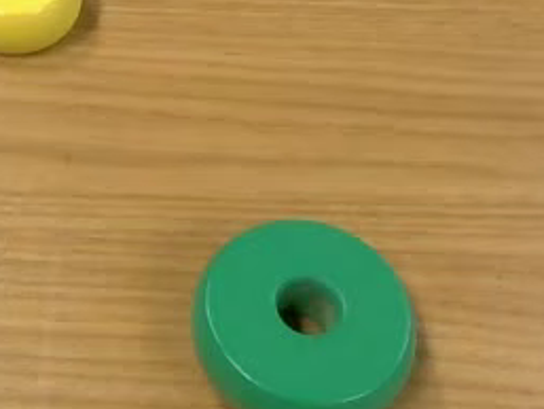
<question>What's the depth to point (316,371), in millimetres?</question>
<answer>About 208 mm.</answer>
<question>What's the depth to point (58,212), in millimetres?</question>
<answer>About 249 mm.</answer>
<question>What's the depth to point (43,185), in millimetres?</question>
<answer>About 254 mm.</answer>
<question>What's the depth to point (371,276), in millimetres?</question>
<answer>About 227 mm.</answer>
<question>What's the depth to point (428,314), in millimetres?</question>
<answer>About 247 mm.</answer>
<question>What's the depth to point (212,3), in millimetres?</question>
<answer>About 319 mm.</answer>
